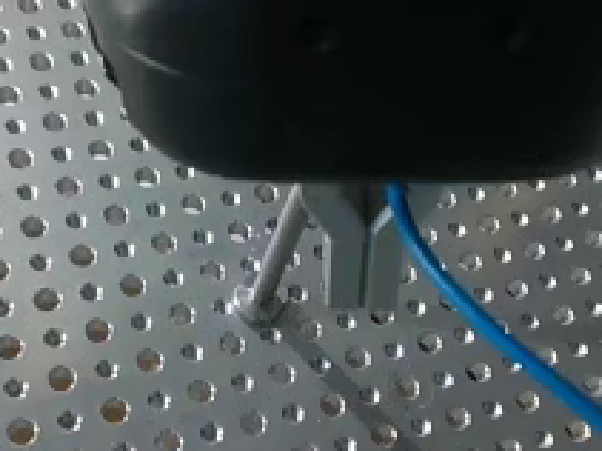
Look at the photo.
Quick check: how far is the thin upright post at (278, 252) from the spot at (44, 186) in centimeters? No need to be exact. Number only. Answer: 10
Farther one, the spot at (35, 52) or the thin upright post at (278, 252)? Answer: spot at (35, 52)
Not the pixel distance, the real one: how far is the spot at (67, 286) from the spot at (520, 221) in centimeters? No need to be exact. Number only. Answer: 18
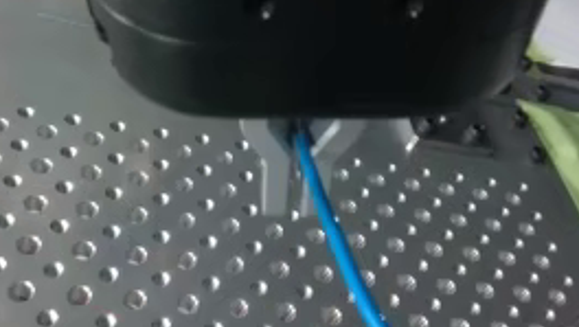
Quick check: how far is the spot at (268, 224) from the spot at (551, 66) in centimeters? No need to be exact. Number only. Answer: 29
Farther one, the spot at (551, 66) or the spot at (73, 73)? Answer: spot at (551, 66)
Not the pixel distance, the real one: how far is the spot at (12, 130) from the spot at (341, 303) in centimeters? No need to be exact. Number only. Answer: 16
